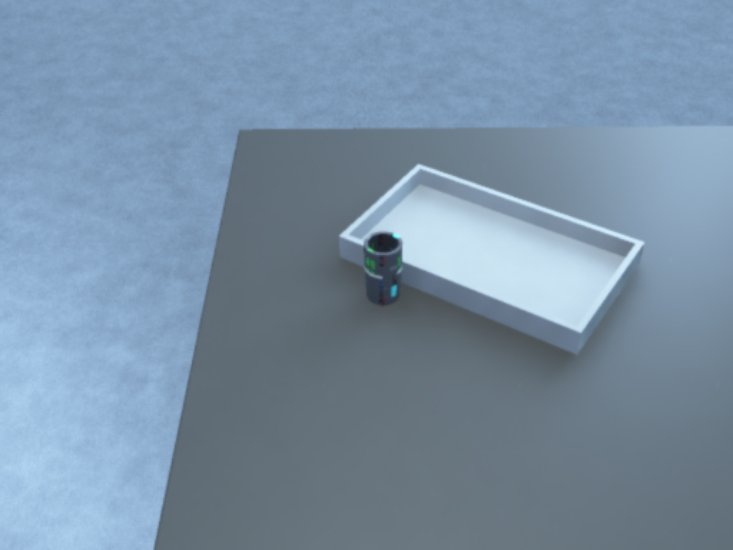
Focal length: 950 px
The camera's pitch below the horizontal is 40 deg.
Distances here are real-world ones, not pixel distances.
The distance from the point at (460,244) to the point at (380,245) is 10.1 centimeters.
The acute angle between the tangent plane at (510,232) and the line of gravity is 90 deg.
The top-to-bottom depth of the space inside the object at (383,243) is 5.7 centimeters.
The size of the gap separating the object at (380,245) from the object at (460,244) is 0.7 centimeters.
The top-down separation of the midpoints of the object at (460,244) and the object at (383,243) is 11.1 centimeters.
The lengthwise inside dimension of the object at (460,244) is 23.0 centimeters.
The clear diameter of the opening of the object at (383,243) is 2.7 centimeters.
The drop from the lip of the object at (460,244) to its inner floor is 1.9 centimeters.
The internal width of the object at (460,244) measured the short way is 13.1 centimeters.
